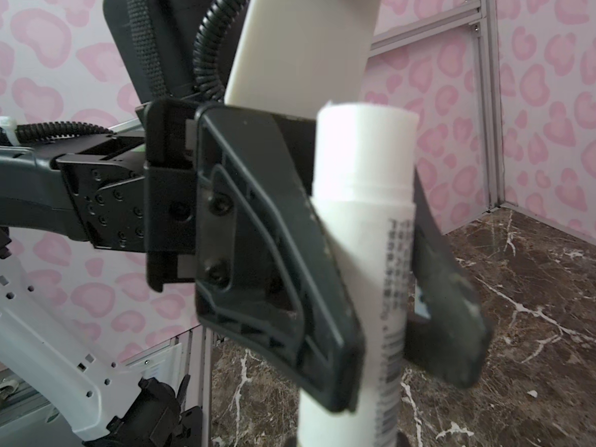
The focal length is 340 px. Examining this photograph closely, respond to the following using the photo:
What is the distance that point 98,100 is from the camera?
601mm

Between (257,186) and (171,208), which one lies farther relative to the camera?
(171,208)

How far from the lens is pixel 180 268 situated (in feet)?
0.44

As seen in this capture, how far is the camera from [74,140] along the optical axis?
0.849 feet

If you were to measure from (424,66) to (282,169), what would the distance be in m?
0.71

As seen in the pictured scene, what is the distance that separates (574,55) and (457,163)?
11.55 inches

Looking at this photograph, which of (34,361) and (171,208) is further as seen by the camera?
(34,361)

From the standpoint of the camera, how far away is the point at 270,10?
112 millimetres

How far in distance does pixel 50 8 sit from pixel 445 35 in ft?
2.19

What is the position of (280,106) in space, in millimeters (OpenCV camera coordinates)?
(-5, -41, 131)

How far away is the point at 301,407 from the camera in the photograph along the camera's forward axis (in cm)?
8.1

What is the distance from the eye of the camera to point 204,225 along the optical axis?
0.363 feet

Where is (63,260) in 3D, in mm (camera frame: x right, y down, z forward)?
(-412, 63, 666)

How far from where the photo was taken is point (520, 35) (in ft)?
1.95

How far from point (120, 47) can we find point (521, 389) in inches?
19.79

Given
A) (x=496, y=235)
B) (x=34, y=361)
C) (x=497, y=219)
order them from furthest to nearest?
(x=497, y=219), (x=496, y=235), (x=34, y=361)

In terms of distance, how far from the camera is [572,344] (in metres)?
0.41

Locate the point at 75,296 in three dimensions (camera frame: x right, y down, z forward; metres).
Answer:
(-0.408, 0.129, 0.690)

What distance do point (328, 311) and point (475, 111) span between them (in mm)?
819

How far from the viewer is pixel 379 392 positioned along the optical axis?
71mm

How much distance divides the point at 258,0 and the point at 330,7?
0.02 meters

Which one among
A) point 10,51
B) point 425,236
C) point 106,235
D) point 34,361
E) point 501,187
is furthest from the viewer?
point 501,187

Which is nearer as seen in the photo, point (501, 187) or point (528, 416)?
point (528, 416)
